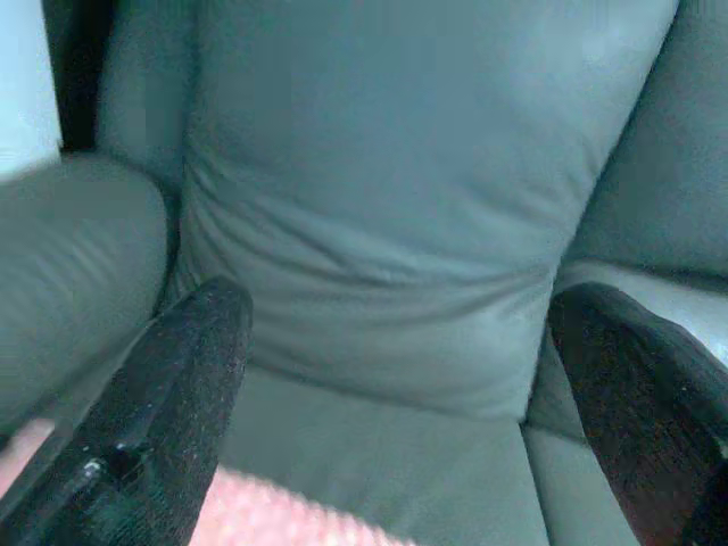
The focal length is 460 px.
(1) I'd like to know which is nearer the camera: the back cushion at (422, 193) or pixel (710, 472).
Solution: pixel (710, 472)
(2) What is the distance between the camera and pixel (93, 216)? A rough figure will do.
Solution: 543 mm
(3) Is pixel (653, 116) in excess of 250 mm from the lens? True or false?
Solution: true
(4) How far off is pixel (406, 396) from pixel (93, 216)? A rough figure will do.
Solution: 434 mm
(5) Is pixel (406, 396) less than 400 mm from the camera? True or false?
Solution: false
